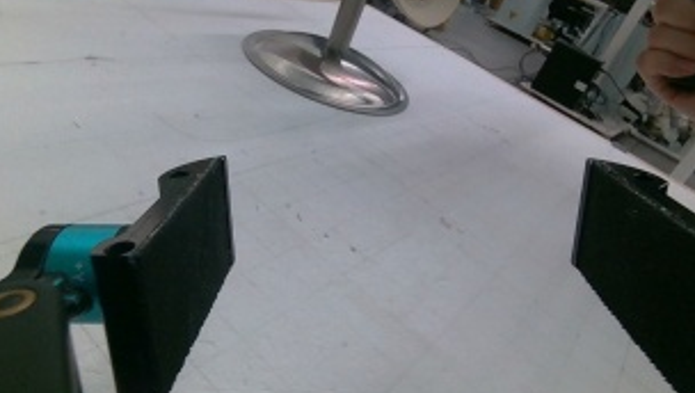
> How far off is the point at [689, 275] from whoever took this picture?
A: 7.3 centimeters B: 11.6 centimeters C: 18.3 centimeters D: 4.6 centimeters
A: 7.3 centimeters
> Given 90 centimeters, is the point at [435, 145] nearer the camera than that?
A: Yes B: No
A: Yes
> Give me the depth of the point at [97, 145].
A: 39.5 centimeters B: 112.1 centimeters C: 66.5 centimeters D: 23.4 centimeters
D: 23.4 centimeters
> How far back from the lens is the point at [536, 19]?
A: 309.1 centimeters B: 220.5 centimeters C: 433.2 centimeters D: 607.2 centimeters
C: 433.2 centimeters
